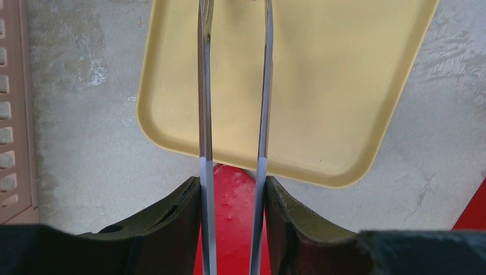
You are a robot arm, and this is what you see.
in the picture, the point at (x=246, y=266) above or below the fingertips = Below
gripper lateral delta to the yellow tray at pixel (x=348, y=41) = Right: 0.097 m
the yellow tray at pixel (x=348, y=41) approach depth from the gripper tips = 0.126 m
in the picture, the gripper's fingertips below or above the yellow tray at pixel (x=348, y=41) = Below
